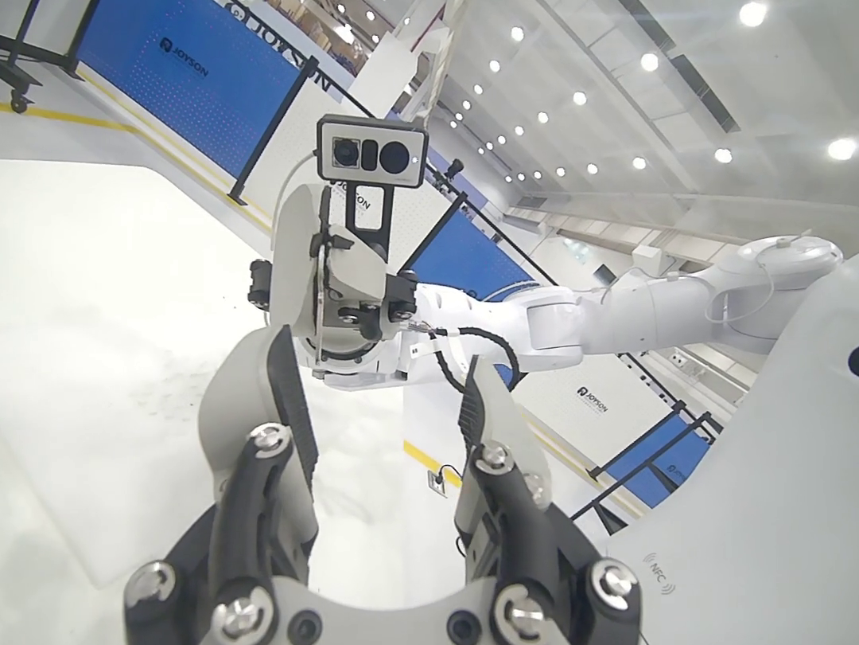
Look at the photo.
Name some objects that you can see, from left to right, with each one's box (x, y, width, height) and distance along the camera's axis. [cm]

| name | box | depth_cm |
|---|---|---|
| white partition panel | [243, 83, 207, 185] | 311.3 |
| blue partition panel | [412, 212, 119, 87] | 324.7 |
| white partition panel | [513, 355, 158, 110] | 363.6 |

